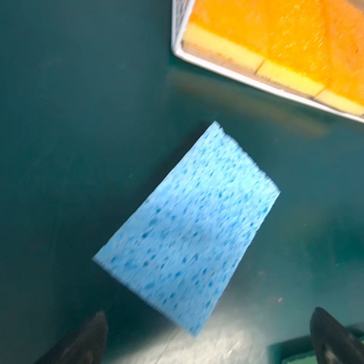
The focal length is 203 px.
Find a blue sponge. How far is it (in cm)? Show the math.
Location: (188, 226)
Opposite edges: (142, 299), (258, 168)
Apparent span = √((258 − 142)² + (299 − 168)²) = 175 px
Actual span ≈ 11.8 cm
Distance = focal length × actual span ÷ apparent span = 203 × 11.8 ÷ 175 = 13.7 cm
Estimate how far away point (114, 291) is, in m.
0.124
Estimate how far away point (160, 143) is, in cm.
15.1
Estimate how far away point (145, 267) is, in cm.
11.9
